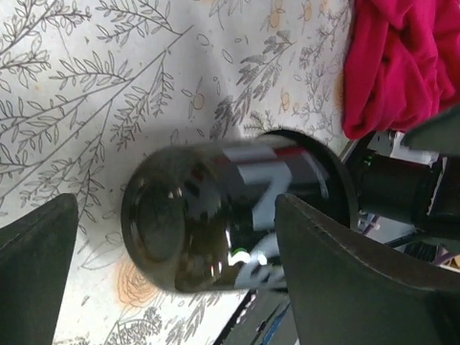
Question: Of the glossy black cylinder near (x=206, y=188) and the pink cloth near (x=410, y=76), which do my fingertips lie closer to?
Answer: The glossy black cylinder.

